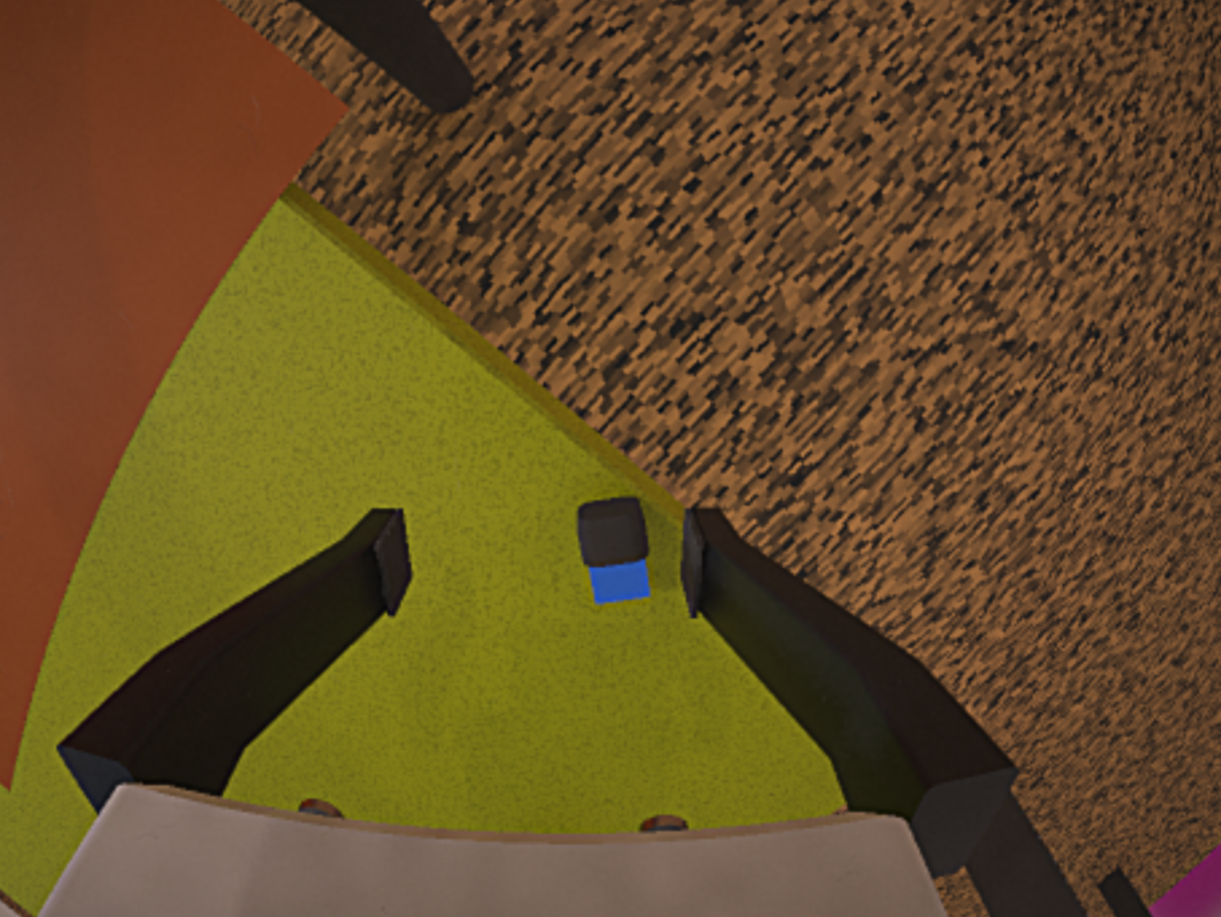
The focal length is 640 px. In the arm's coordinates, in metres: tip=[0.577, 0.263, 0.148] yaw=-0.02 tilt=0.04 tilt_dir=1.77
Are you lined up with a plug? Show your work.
Plug: pixel (614, 547)
Spot straight below the gripper: (558, 448)
Gap right in the picture ≈ 0.018 m
Gap up in the picture ≈ -0.029 m
Picture right, in the arm's axes = (cos(yaw), sin(yaw)) = (cos(-0.02), sin(-0.02)) = (1.000, -0.020)
Picture up, in the arm's axes = (-sin(yaw), cos(yaw)) = (0.020, 1.000)
Move = gap right × picture right + gap up × picture up = 0.018 × (1.000, -0.020) + (-0.029) × (0.020, 1.000) = (0.017, -0.029) m
Target = tip + move = (0.577, 0.263) + (0.017, -0.029) = (0.594, 0.234) m
Length of the move = √(0.017² + (-0.029)²) = 0.034 m
Lined up (within 0.02 m)? 0.034 ≥ 0.02, so no
